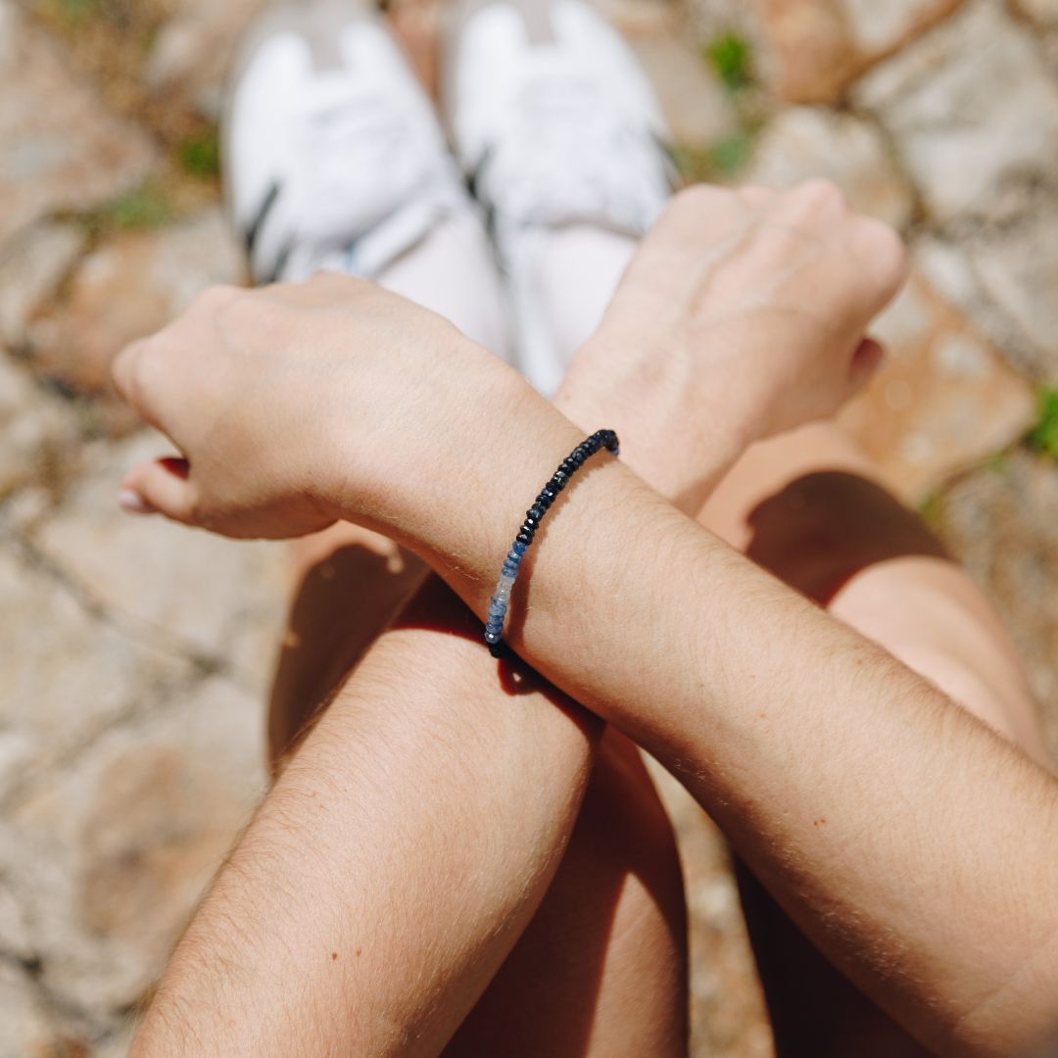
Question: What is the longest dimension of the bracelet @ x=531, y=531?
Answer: 0.058 m

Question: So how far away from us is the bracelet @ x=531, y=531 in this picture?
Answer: 0.361 m

